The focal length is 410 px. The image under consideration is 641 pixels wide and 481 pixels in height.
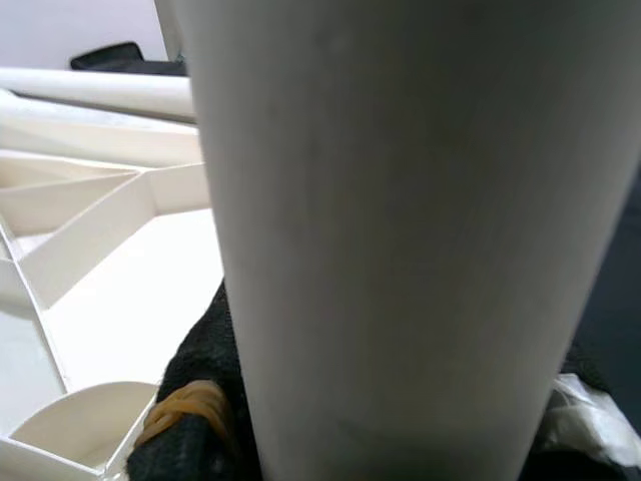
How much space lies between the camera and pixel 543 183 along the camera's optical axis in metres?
0.042

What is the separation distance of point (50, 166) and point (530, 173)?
432mm

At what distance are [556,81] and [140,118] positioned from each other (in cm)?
44.7

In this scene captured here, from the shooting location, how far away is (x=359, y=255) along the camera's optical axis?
4.6 cm

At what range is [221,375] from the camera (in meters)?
0.064

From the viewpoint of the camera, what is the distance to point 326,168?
0.143 ft

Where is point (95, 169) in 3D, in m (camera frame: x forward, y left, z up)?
(0.375, 0.204, 0.062)

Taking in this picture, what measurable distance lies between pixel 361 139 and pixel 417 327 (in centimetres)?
2.3

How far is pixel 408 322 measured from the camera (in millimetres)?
49

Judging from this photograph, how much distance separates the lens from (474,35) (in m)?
0.037

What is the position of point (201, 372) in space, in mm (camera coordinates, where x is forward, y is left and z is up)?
(64, 18, -21)

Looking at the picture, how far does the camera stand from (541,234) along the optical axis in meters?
0.045

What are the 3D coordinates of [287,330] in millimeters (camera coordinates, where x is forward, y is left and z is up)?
(54, 4, -12)

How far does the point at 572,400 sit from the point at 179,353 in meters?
0.062

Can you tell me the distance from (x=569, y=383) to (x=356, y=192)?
4.9 cm

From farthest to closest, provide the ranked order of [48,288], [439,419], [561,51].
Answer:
1. [48,288]
2. [439,419]
3. [561,51]

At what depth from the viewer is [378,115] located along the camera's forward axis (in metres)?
0.040

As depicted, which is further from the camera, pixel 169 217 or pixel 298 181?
pixel 169 217

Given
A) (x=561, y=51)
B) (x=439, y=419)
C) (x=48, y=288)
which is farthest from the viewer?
(x=48, y=288)

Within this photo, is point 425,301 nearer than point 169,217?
Yes

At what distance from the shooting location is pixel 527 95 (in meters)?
0.039
